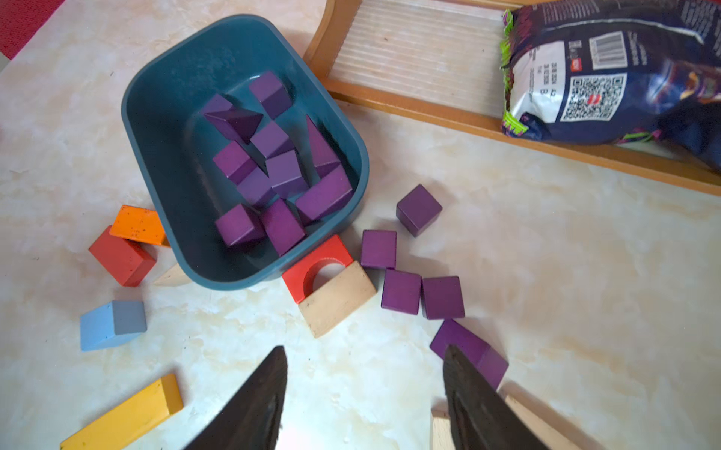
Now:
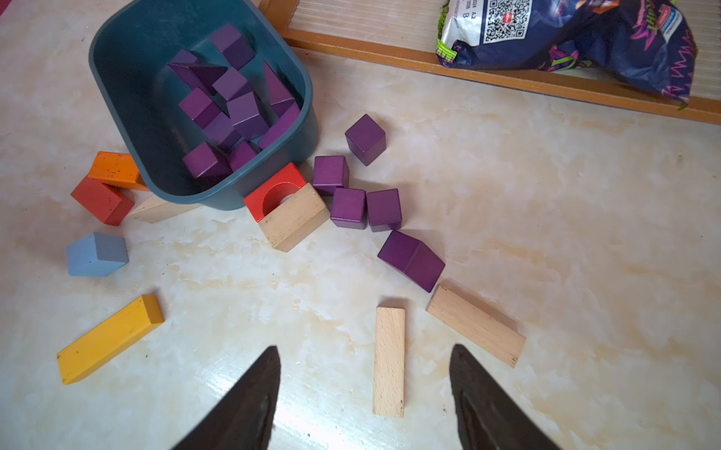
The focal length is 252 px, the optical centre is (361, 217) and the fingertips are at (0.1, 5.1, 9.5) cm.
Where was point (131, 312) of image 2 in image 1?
[148, 399]
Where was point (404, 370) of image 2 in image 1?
out of view
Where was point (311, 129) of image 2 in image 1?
[360, 200]
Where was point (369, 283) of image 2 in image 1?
[420, 380]
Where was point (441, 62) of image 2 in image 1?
[505, 132]
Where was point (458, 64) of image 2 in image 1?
[525, 136]
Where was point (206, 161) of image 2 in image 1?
[241, 227]
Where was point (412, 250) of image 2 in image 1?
[479, 354]
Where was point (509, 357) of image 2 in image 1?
out of view
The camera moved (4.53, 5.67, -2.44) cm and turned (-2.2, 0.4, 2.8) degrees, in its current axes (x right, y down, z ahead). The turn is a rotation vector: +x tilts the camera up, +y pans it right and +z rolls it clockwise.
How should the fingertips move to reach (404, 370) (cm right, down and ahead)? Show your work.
Same point in image 1: out of view, so can't triangulate
Depth ≈ 20.7 cm
Right of the camera ≈ 3.5 cm
Down from the camera ≈ 11.8 cm
From the fingertips = (right, down, depth) - fingertips = (3.5, 11.8, 20.7) - (0.1, 5.1, 9.5) = (3.4, 6.7, 11.2) cm
Is that point where the fingertips would close? no
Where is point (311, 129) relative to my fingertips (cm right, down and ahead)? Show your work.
Same point in image 1: (360, 200)
Lens distortion: small, but non-square pixels can throw off triangulation
Depth ≈ 24.3 cm
Right of the camera ≈ -4.9 cm
Down from the camera ≈ -7.9 cm
From the fingertips = (right, down, depth) - fingertips = (-4.9, -7.9, 24.3) - (0.1, 5.1, 9.5) = (-5.0, -13.0, 14.8) cm
Is that point where the fingertips would close? no
